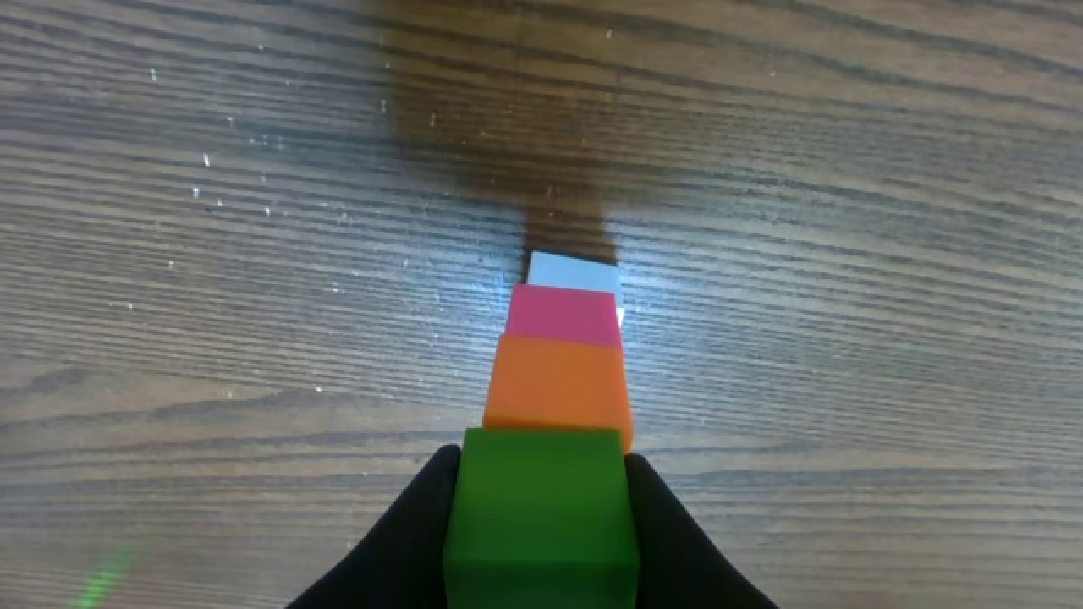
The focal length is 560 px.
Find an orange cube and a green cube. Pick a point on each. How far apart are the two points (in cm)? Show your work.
Orange cube: pixel (559, 388), depth ~ 10.1 cm
Green cube: pixel (538, 488), depth ~ 8.1 cm
Difference in the image plane ~ 1.3 cm
Depth difference = 10.1 - 8.1 = 2.0 cm
Straight-line distance = sqrt(difference in the image plane**2 + depth difference**2) = sqrt(1.3**2 + 2.0**2) = 2.4 cm
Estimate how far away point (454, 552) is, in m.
0.070
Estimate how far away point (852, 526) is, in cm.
21.3
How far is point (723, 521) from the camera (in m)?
0.215
